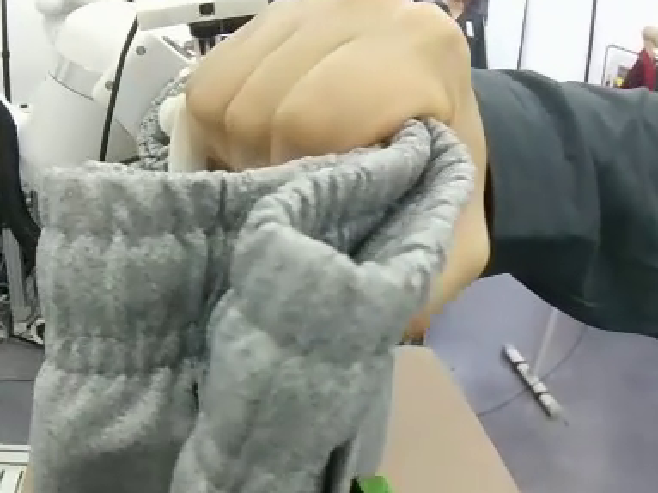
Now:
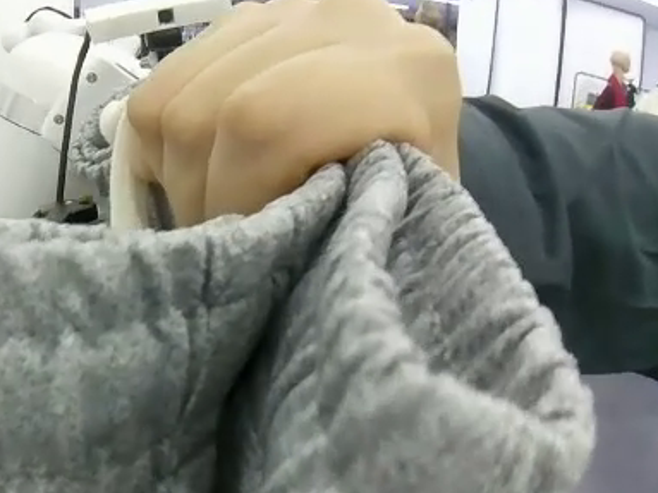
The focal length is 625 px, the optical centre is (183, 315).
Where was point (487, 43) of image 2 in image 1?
[519, 13]
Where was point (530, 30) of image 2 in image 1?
[561, 1]
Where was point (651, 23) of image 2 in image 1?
out of view
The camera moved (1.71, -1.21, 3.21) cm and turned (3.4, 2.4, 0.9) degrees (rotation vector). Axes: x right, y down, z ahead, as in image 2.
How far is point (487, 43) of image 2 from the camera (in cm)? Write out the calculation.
In image 1: (519, 13)
Lens distortion: too large to triangulate
Depth ≈ 483.9 cm
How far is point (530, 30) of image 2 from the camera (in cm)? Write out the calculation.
In image 1: (561, 1)
Lens distortion: too large to triangulate
Depth ≈ 434.0 cm
